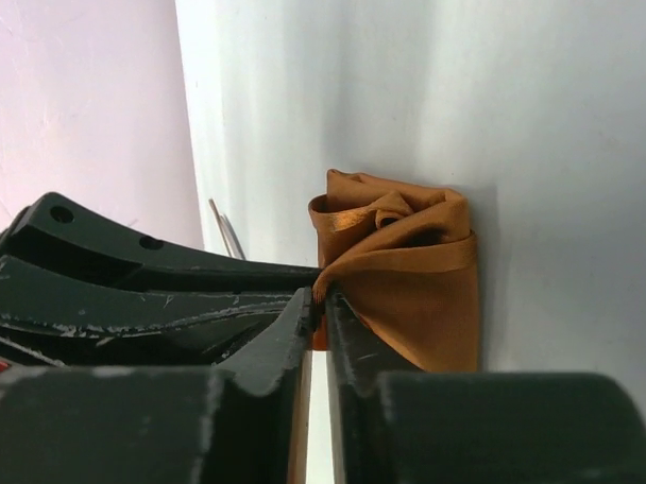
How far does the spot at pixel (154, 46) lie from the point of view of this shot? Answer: About 61.0 centimetres.
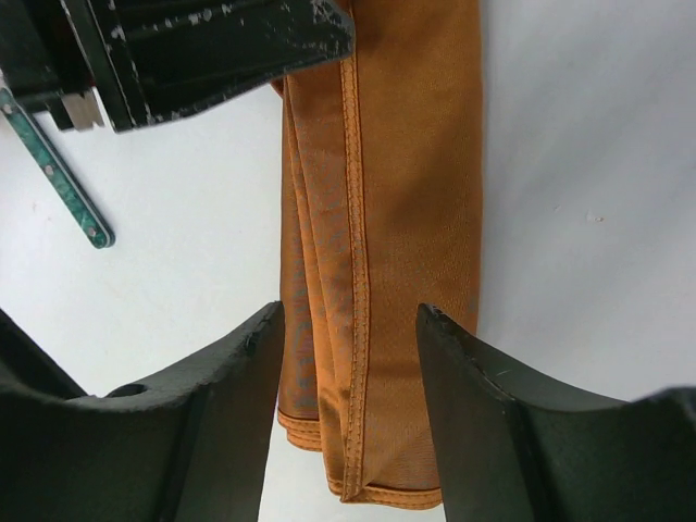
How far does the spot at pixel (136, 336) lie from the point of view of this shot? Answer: About 26.9 centimetres.
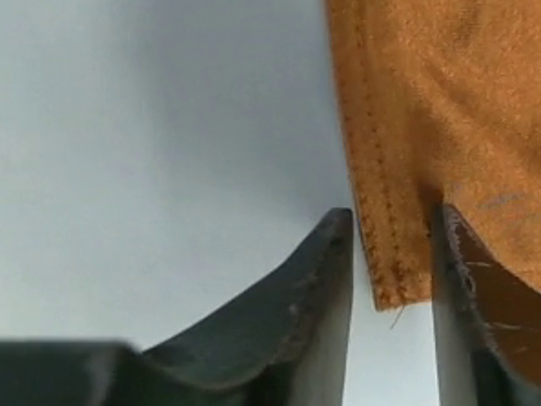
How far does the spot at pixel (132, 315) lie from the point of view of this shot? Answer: About 16.6 centimetres.
